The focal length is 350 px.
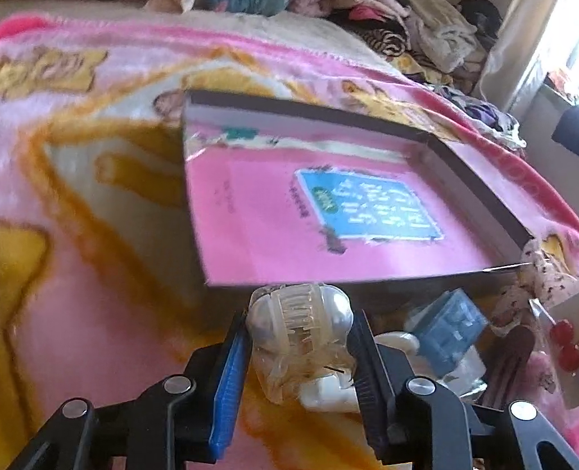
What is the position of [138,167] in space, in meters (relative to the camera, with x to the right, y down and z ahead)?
(-0.116, -0.052, 0.244)

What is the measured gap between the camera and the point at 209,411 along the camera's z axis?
69mm

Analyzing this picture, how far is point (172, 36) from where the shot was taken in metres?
0.520

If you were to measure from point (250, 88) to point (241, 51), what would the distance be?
158 millimetres

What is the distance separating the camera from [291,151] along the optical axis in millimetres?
325

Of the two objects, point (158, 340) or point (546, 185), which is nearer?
point (158, 340)

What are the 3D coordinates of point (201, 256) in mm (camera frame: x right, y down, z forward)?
(-39, 9, 150)

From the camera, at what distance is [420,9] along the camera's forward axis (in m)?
1.480

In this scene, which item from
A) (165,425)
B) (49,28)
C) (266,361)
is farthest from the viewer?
(49,28)

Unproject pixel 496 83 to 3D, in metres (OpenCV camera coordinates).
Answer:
(1.124, -0.832, 1.521)

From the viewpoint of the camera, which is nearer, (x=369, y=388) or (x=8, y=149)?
(x=369, y=388)

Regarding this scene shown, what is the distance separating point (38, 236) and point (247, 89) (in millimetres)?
335

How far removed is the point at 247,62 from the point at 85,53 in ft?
0.847

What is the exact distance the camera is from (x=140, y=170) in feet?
0.796

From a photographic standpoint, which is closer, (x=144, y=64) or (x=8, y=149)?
(x=8, y=149)

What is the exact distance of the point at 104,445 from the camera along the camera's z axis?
5.9 centimetres

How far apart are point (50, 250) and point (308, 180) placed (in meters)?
0.207

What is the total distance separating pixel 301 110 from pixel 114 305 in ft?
0.876

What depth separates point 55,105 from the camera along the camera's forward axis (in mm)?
280

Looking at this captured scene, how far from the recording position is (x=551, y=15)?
3.657ft

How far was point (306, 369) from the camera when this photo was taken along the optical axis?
0.109 metres

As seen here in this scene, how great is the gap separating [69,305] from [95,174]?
0.116 m

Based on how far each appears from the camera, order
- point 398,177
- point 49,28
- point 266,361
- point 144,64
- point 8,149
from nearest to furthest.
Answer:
point 266,361 < point 8,149 < point 398,177 < point 144,64 < point 49,28
